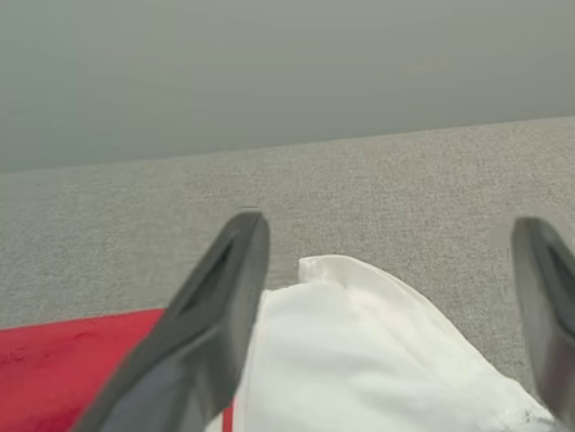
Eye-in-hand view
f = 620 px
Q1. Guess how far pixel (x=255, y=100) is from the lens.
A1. approximately 655 mm

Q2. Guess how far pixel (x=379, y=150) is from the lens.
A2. approximately 433 mm

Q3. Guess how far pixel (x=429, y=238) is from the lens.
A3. approximately 331 mm

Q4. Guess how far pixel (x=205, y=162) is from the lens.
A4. approximately 455 mm

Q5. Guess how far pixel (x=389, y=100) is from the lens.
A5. approximately 633 mm

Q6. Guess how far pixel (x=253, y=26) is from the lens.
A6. approximately 606 mm

